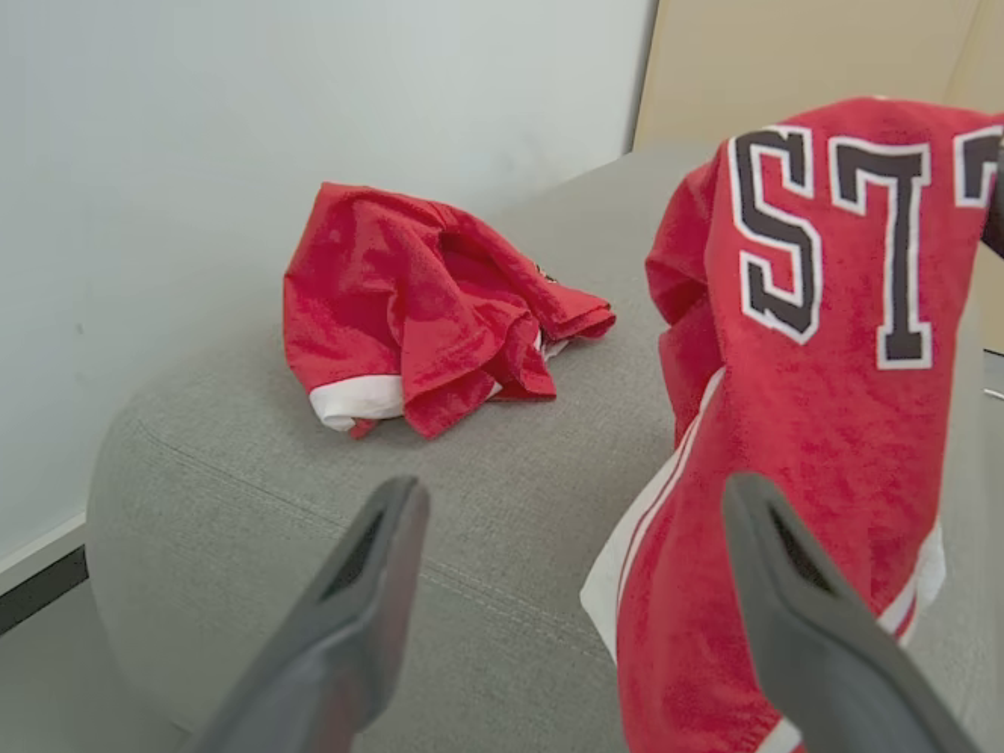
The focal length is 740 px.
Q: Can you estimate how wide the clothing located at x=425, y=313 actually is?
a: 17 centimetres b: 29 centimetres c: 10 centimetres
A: a: 17 centimetres
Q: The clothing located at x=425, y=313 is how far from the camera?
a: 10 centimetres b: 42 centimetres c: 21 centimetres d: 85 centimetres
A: b: 42 centimetres
